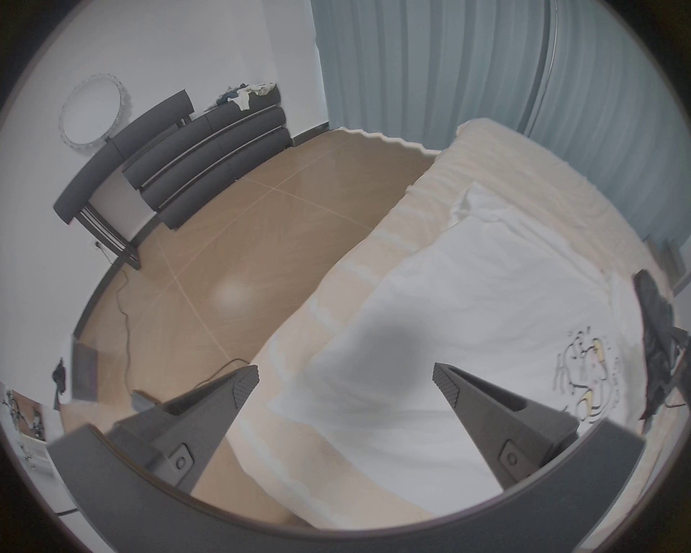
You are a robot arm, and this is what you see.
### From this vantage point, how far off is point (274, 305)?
692 millimeters.

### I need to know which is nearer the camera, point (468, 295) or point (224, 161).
Point (468, 295).

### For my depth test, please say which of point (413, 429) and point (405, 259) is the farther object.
Point (405, 259).

